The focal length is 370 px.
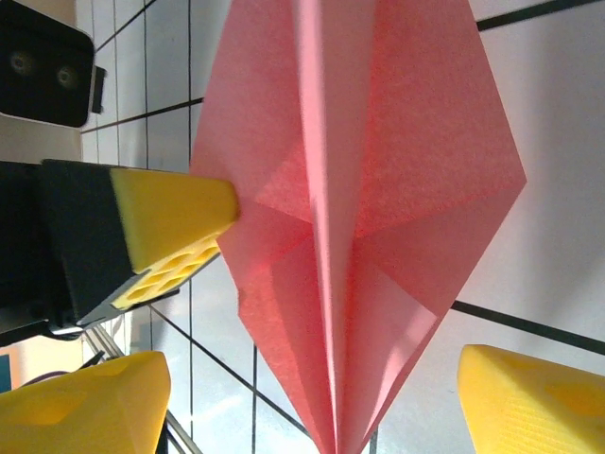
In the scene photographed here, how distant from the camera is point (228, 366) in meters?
0.280

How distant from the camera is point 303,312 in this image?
0.392 ft

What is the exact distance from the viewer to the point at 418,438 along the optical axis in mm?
158

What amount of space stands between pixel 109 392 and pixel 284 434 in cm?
19.0

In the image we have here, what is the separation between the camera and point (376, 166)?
104 millimetres

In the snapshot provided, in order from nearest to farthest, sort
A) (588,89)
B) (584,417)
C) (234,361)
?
(584,417) → (588,89) → (234,361)

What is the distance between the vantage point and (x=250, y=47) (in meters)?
0.119

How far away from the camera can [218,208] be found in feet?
0.423

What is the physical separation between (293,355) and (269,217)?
0.046m

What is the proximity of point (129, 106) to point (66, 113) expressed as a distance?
0.273 m

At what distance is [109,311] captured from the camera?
0.138 metres

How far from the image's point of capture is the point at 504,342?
0.129m

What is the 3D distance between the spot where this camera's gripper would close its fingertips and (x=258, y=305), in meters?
0.038

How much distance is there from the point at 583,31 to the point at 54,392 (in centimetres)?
16.0

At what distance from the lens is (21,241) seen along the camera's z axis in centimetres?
13.3

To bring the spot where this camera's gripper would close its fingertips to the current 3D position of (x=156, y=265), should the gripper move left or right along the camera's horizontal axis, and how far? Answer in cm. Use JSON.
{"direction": "left", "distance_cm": 5.0}

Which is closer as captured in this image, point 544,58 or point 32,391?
point 32,391

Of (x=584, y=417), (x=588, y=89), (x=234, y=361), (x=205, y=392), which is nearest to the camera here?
(x=584, y=417)

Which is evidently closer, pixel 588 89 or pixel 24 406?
pixel 24 406

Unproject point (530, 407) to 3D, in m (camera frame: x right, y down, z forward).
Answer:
(0.040, 0.030, 0.064)

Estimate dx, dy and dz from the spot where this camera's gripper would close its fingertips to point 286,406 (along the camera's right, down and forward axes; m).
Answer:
(-0.011, 0.073, 0.135)

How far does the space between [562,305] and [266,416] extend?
0.195 metres

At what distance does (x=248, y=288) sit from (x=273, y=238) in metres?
0.019

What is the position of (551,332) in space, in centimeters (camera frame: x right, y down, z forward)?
(8.0, 3.2, 11.8)

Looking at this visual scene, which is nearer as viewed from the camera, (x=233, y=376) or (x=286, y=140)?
(x=286, y=140)

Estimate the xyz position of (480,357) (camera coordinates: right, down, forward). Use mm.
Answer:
(39, 28, 81)

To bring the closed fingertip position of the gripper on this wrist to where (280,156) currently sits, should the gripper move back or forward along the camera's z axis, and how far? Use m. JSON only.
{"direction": "forward", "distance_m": 0.030}
